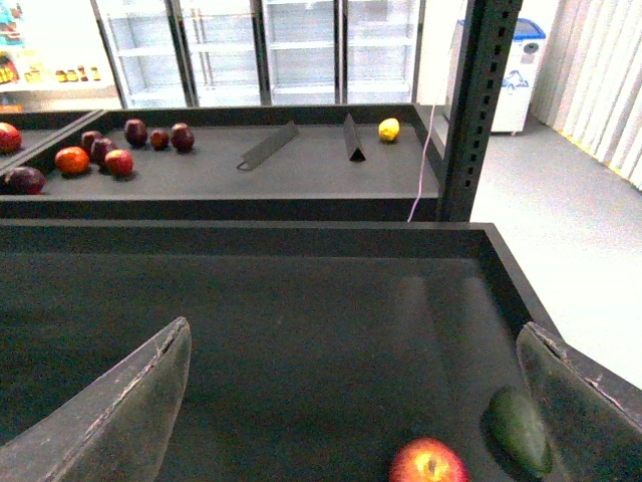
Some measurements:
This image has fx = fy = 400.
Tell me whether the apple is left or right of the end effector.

right

